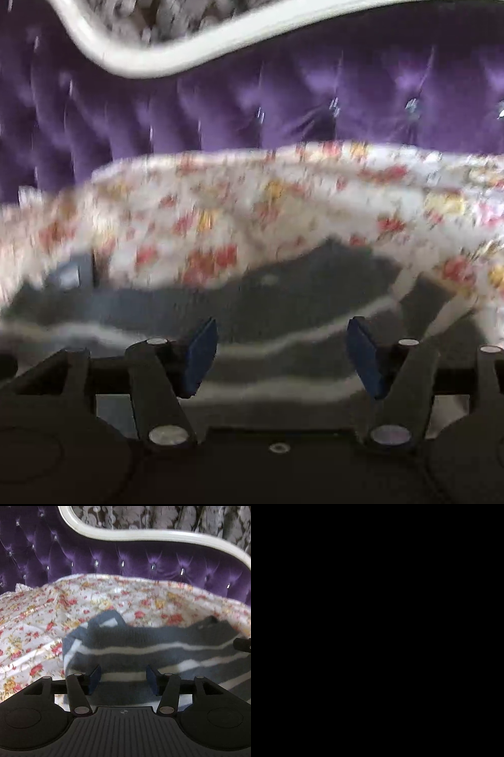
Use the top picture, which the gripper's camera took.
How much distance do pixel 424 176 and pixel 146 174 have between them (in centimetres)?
34.8

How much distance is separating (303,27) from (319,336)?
330 mm

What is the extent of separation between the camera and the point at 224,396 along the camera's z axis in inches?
6.84

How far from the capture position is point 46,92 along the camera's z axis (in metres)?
0.541

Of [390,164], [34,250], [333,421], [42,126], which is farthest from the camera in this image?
[42,126]

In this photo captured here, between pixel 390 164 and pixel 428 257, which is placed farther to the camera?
pixel 390 164

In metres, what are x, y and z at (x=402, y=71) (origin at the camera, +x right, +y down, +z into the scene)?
(0.143, -0.174, 0.312)

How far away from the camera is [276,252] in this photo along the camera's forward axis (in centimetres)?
27.1

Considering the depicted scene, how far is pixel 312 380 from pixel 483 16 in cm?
34.5

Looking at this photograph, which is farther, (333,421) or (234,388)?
(234,388)

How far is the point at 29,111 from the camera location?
560 millimetres

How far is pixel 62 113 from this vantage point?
55.3cm

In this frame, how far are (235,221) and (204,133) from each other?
211 mm

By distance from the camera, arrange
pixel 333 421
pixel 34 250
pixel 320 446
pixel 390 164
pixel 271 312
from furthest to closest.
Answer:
1. pixel 34 250
2. pixel 390 164
3. pixel 271 312
4. pixel 333 421
5. pixel 320 446

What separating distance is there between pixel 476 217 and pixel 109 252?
317 mm

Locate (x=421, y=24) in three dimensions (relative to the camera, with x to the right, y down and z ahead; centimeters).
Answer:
(15.9, -21.8, 28.4)

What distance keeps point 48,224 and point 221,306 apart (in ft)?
1.157

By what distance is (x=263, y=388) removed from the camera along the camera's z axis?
174 millimetres

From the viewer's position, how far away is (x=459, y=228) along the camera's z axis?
0.234 meters

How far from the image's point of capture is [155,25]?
0.487 meters

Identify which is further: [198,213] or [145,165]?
[145,165]

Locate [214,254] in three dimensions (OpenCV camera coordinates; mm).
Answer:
(-29, 2, 288)

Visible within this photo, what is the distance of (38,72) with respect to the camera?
524 millimetres
